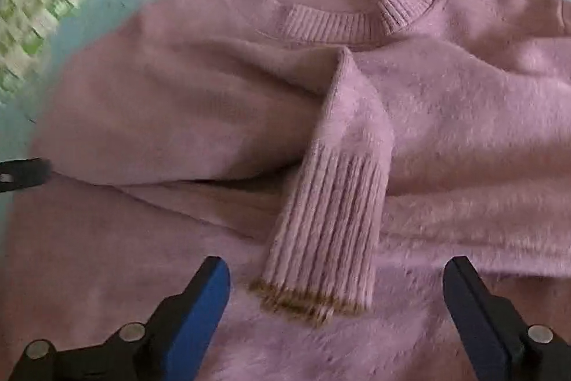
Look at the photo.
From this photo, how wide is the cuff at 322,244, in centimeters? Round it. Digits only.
4

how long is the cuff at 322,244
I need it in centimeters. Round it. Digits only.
7

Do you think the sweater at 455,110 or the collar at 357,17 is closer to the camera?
sweater

